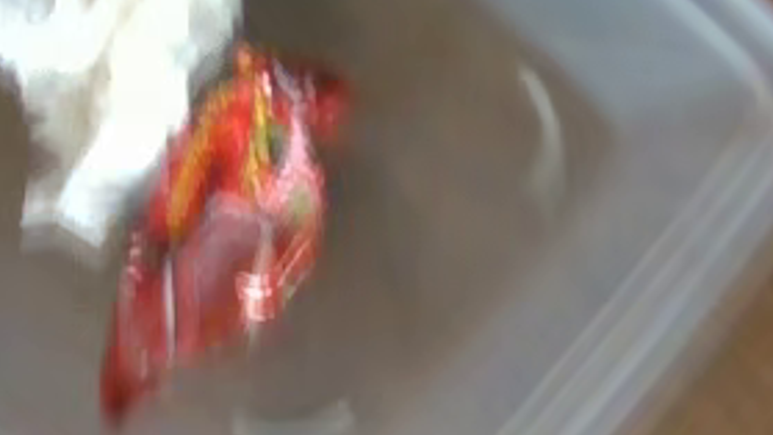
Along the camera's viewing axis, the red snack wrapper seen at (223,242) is 241 mm out.
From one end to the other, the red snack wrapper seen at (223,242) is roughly 91 mm.
